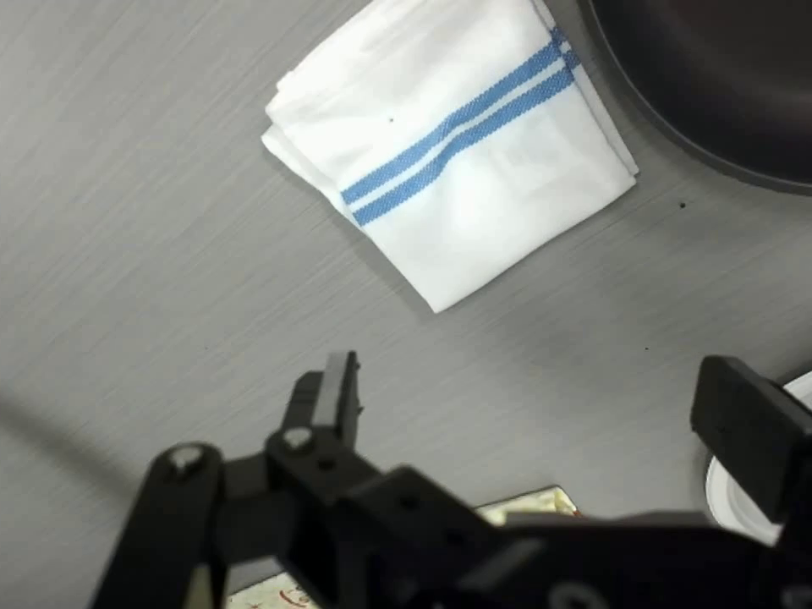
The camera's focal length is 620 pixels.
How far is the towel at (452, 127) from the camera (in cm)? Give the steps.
True size ≈ 15.6 cm
Endpoints: (332, 205), (571, 50)
Size in the image = √((571 - 332)² + (205 - 50)²) = 285 px
Distance from the camera = focal length × true size / size in the image = 620 × 15.6 / 285 = 33.9 cm
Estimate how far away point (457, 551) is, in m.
0.083
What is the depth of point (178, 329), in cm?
43.7
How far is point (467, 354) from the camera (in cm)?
43.8
